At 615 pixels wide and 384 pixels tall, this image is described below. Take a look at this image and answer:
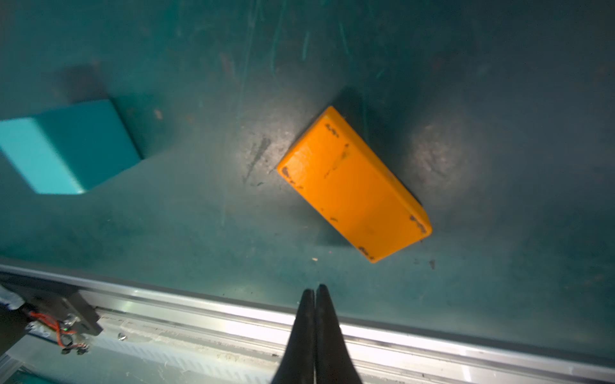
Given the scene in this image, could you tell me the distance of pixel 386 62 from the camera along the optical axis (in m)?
0.071

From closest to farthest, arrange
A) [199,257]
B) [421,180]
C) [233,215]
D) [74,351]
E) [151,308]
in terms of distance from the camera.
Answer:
[421,180] → [233,215] → [199,257] → [151,308] → [74,351]

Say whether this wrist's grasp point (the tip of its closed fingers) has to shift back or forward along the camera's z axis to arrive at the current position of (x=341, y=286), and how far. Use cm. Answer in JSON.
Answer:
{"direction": "forward", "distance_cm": 3.2}

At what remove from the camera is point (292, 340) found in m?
0.066

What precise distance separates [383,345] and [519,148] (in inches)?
5.43

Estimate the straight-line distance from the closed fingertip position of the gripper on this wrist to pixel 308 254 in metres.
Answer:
0.028

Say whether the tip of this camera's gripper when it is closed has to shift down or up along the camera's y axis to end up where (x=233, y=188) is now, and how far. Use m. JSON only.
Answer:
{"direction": "up", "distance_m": 0.046}

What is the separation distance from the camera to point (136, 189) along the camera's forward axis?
0.127 m

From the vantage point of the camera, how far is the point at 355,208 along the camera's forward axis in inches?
3.26

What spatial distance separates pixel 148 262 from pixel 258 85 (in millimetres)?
158

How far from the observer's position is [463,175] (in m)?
0.083

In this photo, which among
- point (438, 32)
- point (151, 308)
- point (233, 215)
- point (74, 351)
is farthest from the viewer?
point (74, 351)

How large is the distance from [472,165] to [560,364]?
132mm

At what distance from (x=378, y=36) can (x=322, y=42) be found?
1.8cm

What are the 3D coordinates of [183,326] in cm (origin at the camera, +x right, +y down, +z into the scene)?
(-11.8, 13.1, 20.2)

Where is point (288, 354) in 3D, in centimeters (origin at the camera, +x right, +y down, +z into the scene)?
(-0.6, 4.8, 6.2)

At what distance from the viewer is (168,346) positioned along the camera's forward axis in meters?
0.216

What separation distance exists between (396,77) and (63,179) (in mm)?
135

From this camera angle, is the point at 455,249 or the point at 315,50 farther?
the point at 455,249

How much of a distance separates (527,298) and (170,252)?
205 mm

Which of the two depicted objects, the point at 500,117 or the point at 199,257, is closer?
the point at 500,117

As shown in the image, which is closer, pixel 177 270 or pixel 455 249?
pixel 455 249

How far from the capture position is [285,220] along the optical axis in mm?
113

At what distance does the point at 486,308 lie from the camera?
111 mm

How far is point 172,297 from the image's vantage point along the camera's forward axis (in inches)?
6.92

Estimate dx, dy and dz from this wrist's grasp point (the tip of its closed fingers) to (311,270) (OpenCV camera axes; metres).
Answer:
(0.002, 0.000, 0.032)

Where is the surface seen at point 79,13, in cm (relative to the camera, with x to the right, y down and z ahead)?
(-9.2, -6.1, 8.6)
